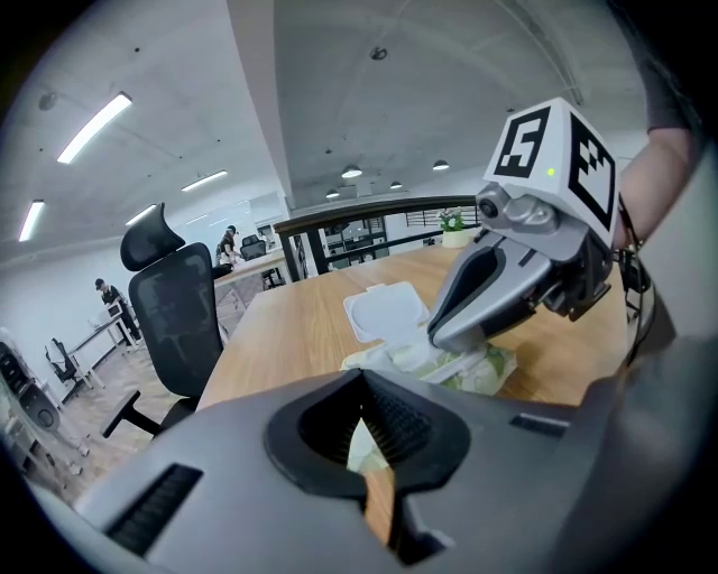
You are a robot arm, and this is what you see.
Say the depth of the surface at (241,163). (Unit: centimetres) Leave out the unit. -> 318
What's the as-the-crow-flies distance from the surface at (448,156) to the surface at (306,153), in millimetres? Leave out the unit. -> 4551
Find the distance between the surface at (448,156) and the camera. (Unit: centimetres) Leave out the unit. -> 448
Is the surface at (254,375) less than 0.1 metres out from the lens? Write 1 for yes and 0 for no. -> 0
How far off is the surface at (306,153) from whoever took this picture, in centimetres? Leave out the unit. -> 360
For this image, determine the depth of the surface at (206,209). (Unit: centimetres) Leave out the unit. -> 365
